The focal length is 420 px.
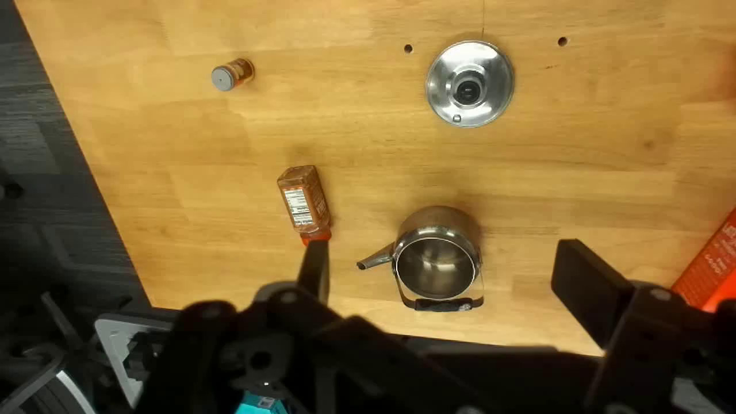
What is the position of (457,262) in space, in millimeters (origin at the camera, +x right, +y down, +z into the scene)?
(115, 69, 551)

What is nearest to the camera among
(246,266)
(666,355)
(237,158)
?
(666,355)

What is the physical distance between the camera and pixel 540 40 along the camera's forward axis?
17.25 inches

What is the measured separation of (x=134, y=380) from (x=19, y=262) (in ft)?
3.962

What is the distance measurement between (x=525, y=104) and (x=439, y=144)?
10.8cm

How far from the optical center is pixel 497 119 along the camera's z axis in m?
0.489

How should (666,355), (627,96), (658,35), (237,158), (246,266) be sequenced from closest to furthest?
(666,355), (658,35), (627,96), (237,158), (246,266)

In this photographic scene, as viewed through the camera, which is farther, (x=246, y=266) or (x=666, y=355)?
(x=246, y=266)

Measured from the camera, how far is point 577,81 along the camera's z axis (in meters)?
0.450

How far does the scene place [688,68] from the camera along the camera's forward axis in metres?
0.421

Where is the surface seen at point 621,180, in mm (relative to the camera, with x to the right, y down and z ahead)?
(293, -34, 491)

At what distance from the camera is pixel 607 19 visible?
0.415 m

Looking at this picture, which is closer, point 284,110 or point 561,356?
point 561,356

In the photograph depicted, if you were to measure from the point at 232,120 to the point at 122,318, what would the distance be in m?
1.119

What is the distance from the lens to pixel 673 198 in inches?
19.23

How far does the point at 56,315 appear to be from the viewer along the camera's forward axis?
6.769ft

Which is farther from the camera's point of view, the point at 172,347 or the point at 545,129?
the point at 545,129

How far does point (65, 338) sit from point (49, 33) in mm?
2053

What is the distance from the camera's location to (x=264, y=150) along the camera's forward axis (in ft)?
1.909

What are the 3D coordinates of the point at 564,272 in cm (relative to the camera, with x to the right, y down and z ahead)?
(7.2, 2.3, 15.5)

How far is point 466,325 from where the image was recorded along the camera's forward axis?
0.659 metres

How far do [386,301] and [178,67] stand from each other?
0.447 meters

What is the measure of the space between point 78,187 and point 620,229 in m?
1.967
